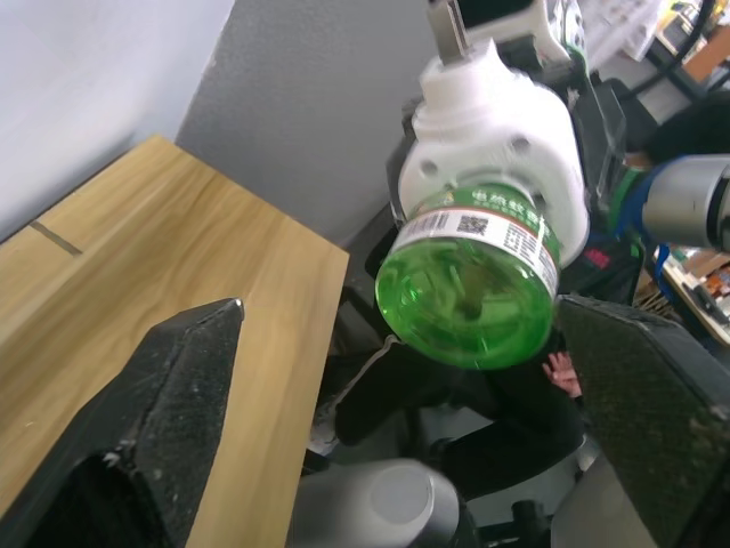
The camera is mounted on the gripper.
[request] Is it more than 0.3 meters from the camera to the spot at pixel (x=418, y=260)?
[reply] no
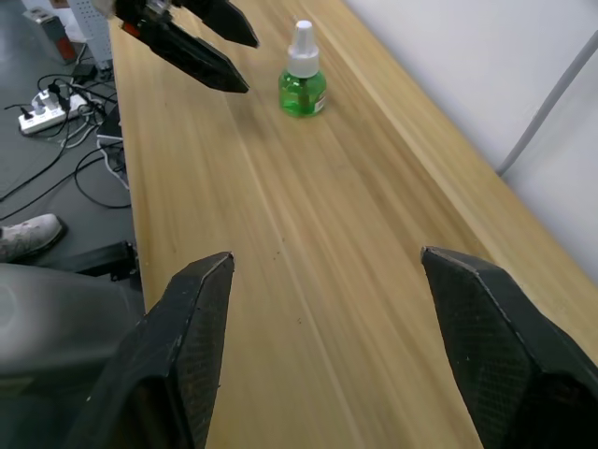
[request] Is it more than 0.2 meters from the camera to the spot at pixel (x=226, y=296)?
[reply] no
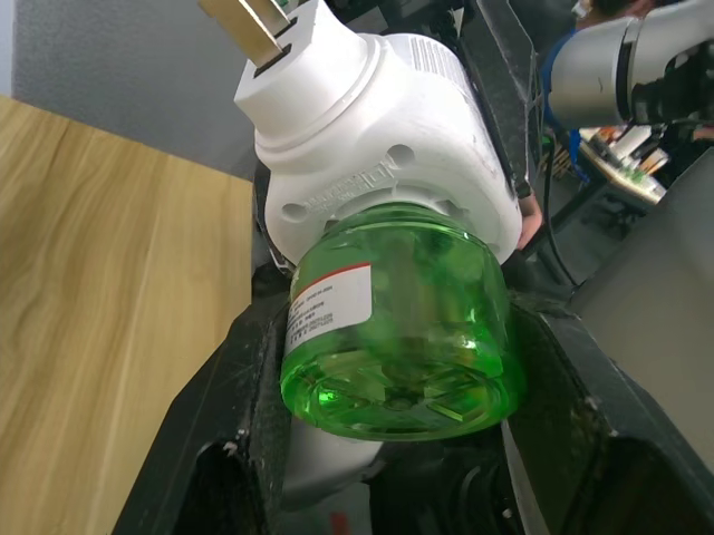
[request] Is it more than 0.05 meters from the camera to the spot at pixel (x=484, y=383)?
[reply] yes
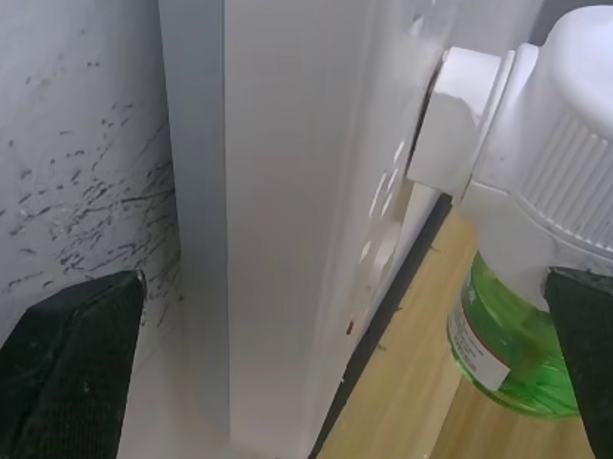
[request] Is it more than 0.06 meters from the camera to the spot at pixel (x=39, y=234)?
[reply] yes
